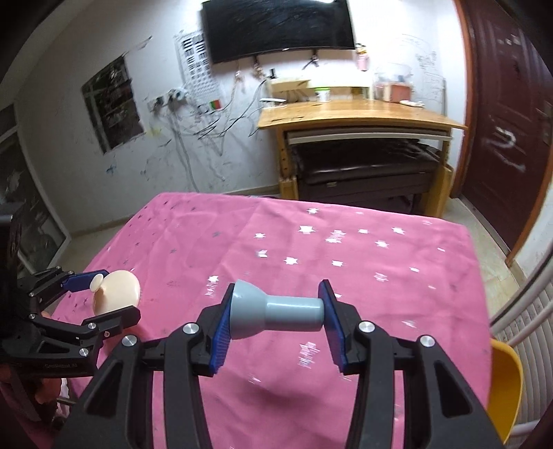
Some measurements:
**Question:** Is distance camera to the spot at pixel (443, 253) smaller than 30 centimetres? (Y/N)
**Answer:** Y.

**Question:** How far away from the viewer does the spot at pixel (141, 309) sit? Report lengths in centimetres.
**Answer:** Around 19.8 centimetres.

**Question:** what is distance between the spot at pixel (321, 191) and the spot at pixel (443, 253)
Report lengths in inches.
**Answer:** Around 34.1 inches.

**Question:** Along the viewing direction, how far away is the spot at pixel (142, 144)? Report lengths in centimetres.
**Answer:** Around 138.7 centimetres.

